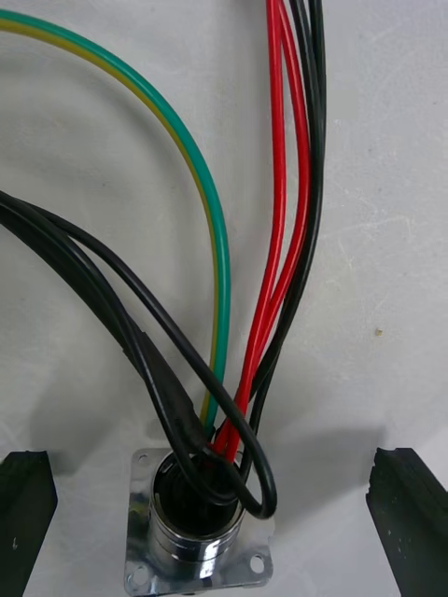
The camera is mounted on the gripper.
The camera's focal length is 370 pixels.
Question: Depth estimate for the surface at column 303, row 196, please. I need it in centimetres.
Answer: 8

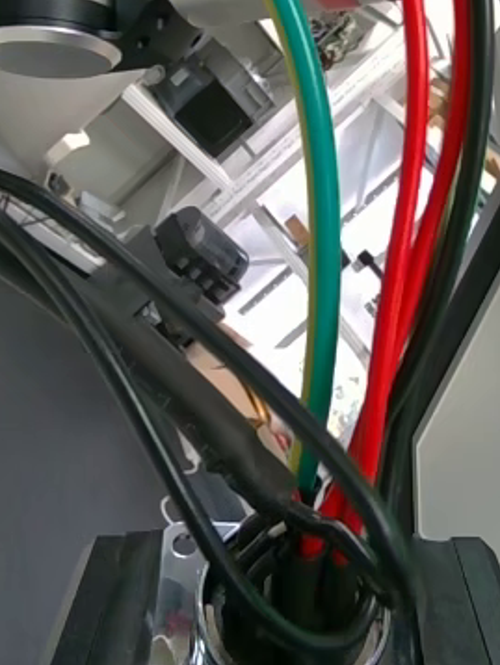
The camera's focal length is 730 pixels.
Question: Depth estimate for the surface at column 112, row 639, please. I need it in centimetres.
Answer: 10

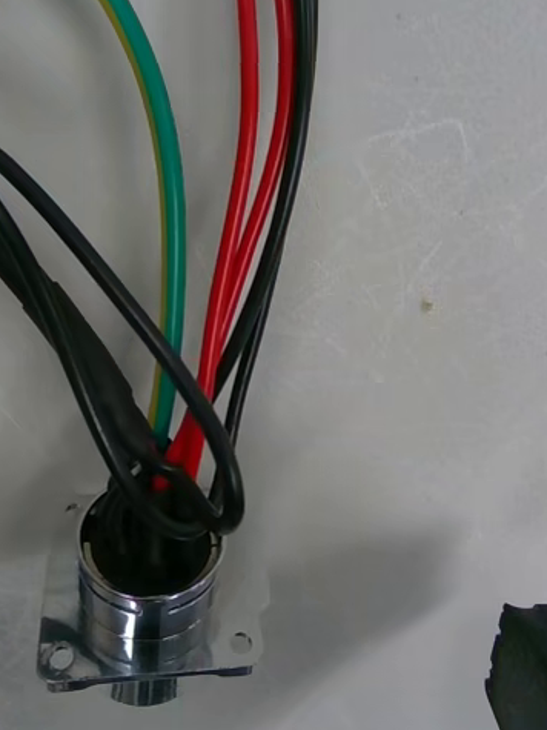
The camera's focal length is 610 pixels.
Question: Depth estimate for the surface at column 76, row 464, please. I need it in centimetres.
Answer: 11

